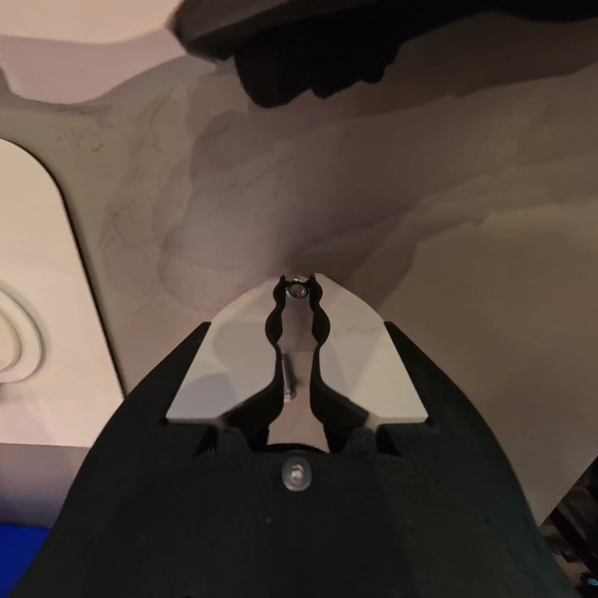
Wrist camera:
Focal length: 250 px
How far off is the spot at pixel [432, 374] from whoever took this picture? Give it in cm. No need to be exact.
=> It's roughly 7 cm from the lens.
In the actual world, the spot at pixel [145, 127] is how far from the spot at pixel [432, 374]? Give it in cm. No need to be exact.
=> About 17 cm.
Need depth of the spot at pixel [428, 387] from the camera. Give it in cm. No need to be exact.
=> I'd say 7 cm.
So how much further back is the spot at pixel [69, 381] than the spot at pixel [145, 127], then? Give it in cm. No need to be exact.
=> Around 6 cm, I think.
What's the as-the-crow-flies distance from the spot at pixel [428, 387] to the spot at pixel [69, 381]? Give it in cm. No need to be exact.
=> Around 24 cm, point to point.
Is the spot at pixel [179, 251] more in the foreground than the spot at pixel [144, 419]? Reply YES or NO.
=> NO
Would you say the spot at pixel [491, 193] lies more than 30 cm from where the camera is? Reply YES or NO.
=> NO
